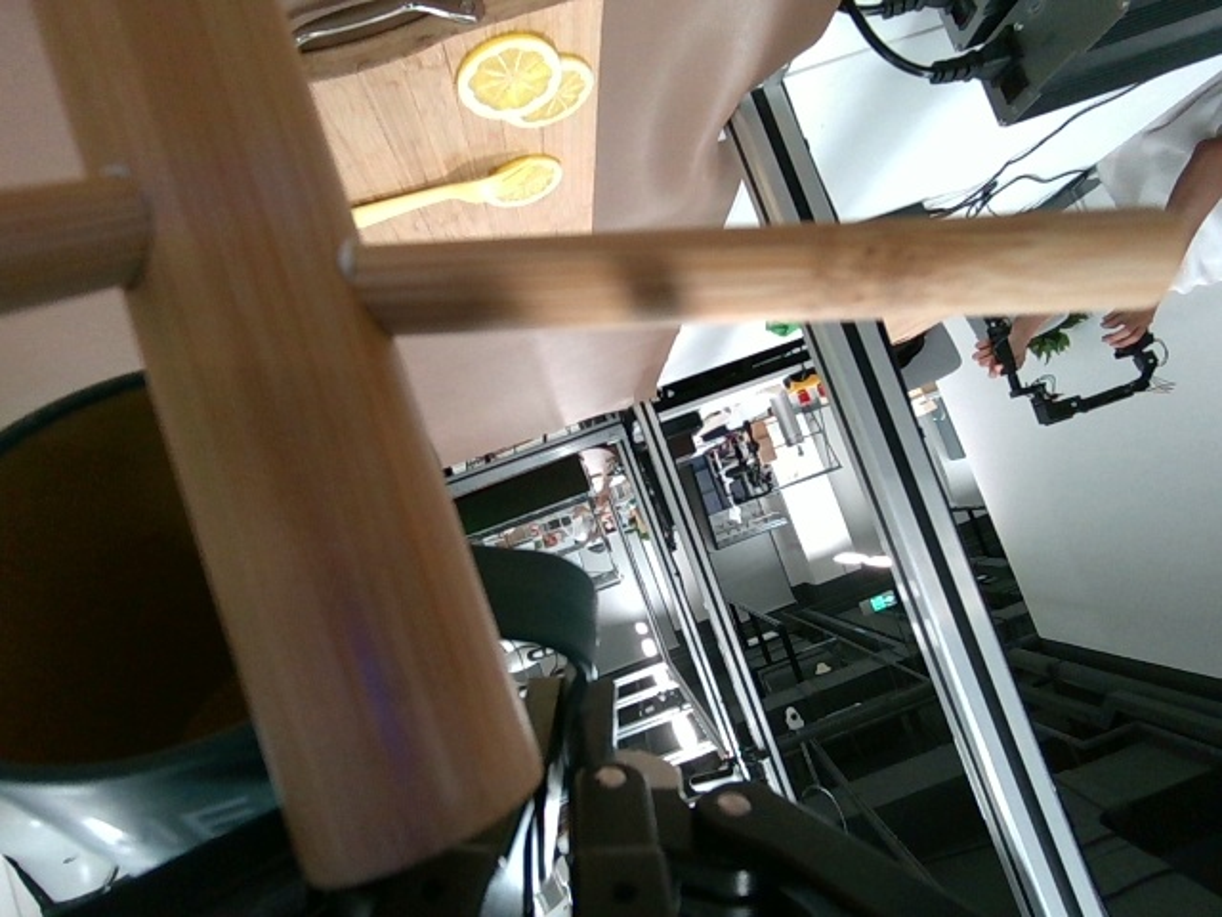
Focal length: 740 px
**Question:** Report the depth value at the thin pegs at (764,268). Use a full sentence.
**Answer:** The depth at the thin pegs at (764,268) is 7.1 cm.

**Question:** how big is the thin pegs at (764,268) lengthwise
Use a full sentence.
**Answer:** Tip to tip, the thin pegs at (764,268) measure about 7.8 cm.

